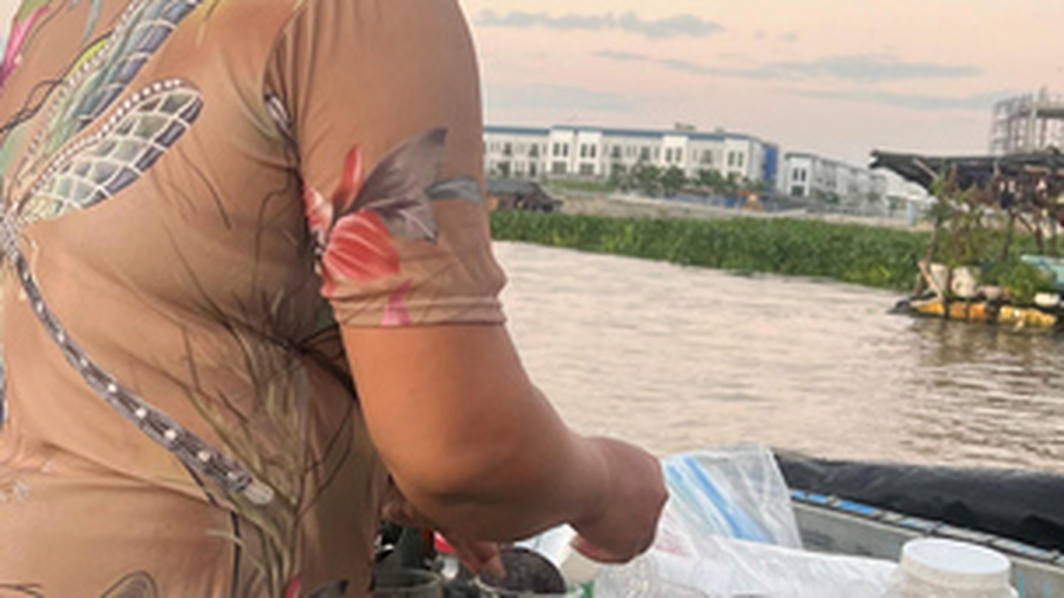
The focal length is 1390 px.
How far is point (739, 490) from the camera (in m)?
2.023
